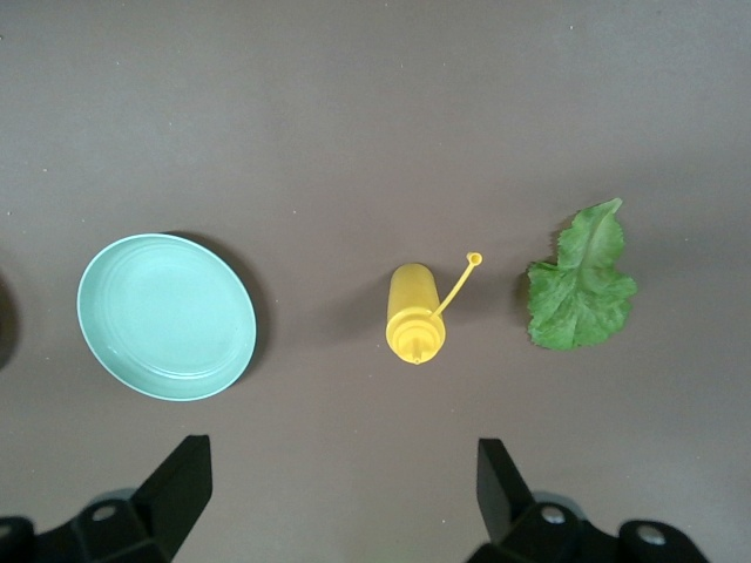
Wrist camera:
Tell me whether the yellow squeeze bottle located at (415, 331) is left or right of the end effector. Right.
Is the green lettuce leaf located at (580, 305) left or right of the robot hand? I'd say right.
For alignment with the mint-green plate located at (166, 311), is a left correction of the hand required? Yes
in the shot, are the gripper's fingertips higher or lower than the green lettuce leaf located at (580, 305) The gripper's fingertips are lower in the shot.
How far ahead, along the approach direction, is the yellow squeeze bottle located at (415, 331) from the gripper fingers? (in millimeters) 191 millimeters or so.
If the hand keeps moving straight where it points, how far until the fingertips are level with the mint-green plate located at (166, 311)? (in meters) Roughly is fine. The mint-green plate located at (166, 311) is 0.35 meters ahead.
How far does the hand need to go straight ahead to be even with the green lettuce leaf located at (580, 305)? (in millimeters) Around 324 millimeters to go.
